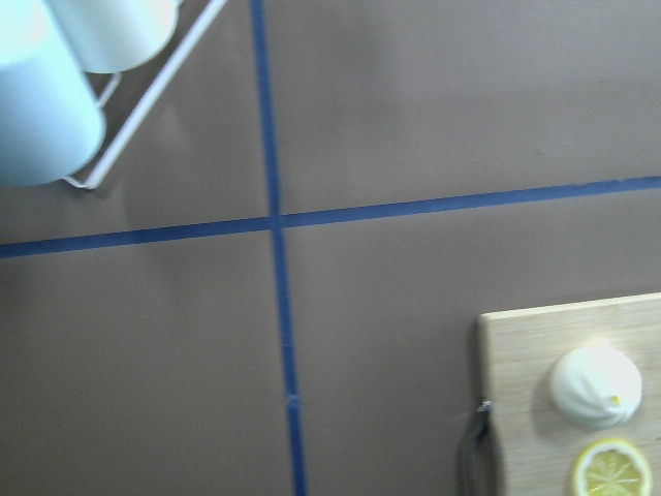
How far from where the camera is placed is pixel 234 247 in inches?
14.08

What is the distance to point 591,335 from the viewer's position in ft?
1.171

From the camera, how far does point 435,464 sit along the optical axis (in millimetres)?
365

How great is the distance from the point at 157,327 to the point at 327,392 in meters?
0.136

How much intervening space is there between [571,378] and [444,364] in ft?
0.284

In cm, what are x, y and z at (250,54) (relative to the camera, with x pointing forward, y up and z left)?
(35.8, 14.6, 6.0)

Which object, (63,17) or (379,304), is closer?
(63,17)

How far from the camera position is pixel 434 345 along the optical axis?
36.5 centimetres

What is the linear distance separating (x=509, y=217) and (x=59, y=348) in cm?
35.0

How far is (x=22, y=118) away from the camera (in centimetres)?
23.0

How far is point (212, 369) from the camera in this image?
0.357 meters

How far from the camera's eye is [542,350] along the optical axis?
1.159 ft

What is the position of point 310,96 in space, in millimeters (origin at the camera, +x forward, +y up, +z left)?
(360, 115, 15)

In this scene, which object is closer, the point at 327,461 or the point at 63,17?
the point at 63,17

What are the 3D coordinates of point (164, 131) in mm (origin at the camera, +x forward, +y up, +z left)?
(355, 88, 123)

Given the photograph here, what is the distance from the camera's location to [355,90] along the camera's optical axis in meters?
0.361

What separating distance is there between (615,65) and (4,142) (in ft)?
1.361

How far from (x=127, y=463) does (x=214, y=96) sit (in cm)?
27.9

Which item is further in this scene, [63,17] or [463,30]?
[463,30]

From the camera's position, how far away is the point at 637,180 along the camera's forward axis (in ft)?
1.226

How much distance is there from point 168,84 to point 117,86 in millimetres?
37
